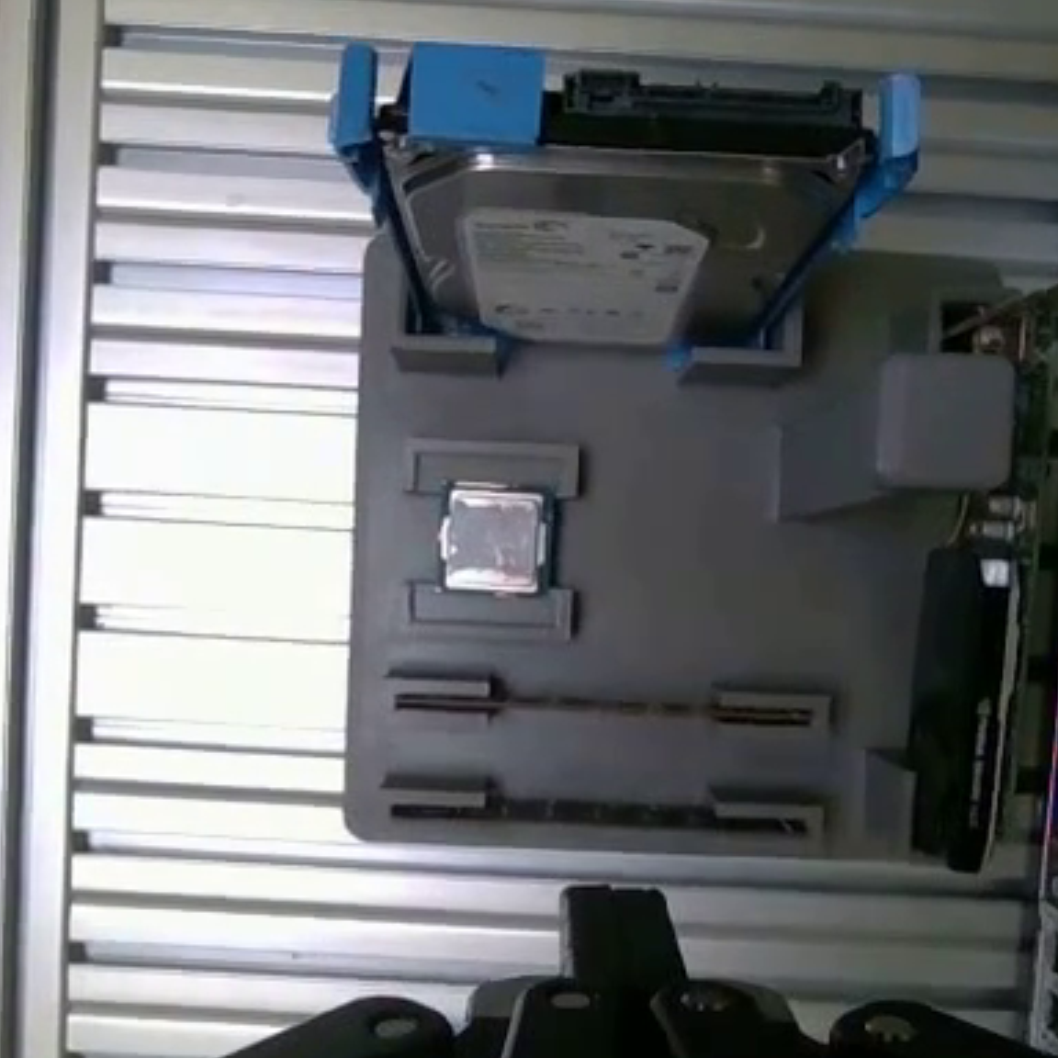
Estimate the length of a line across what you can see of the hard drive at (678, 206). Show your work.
Real size ≈ 11.1 cm
Endpoints: (358, 182), (861, 220)
Size in pixels = √((861 - 358)² + (220 - 182)²) = 504 px
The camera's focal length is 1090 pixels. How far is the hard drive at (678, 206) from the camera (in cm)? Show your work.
Distance = focal length × real size / size in pixels = 1090 × 11.1 / 504 = 24.0 cm
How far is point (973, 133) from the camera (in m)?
0.37
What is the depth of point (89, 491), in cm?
37.6
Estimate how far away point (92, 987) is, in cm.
38.3
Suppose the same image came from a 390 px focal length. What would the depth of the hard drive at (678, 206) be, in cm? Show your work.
Distance = focal length × real size / size in pixels = 390 × 11.1 / 504 = 8.6 cm
